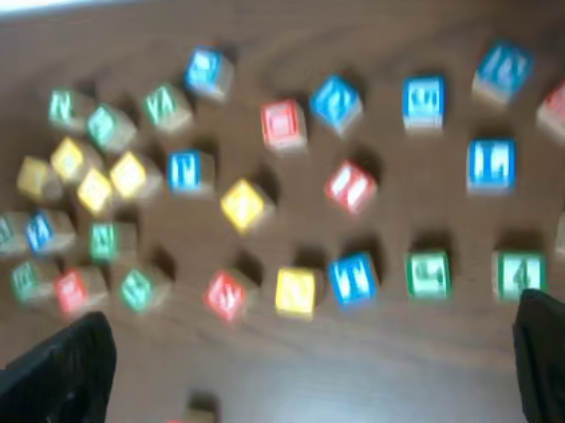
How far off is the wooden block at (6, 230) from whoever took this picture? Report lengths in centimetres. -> 43.3
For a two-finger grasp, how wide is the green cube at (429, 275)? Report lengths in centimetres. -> 2.9
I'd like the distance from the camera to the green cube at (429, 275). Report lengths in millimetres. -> 314
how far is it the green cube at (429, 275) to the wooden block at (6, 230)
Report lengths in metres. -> 0.407
